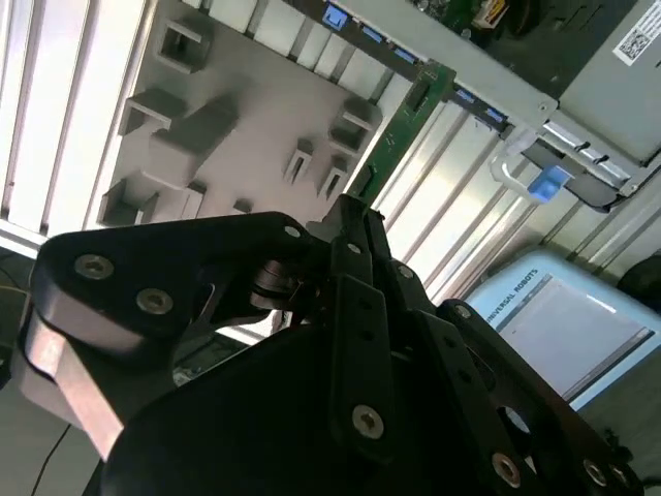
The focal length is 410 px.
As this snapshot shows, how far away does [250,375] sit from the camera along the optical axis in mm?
72

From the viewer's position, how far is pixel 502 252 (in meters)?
0.44

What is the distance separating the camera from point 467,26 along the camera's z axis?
0.32m

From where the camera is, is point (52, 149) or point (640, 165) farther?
point (52, 149)

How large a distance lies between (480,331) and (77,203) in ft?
1.41

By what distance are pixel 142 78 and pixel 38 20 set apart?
3.52 inches

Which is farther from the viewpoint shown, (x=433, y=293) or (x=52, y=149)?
(x=433, y=293)

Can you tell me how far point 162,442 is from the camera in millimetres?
56

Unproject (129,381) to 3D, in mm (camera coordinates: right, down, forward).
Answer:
(-34, 23, 69)

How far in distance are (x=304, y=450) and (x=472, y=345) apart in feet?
0.22

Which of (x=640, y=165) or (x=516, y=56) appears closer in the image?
(x=640, y=165)

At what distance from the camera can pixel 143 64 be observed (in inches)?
13.58

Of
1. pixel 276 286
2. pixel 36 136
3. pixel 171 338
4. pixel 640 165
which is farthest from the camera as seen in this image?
pixel 36 136

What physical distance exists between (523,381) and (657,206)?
429 mm

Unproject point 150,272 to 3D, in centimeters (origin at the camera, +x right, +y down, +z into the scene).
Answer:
(-3.5, 0.5, 8.0)

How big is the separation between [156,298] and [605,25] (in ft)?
0.79

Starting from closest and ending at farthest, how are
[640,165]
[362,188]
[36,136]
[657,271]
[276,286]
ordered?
[276,286]
[362,188]
[640,165]
[36,136]
[657,271]

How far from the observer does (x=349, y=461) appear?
6.2cm

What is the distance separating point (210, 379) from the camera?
0.07 m

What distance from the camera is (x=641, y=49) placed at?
0.640 feet

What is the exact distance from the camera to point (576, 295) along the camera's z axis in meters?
0.44

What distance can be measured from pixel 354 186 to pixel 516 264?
0.31 metres

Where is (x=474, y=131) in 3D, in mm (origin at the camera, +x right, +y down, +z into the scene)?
(135, -105, 378)
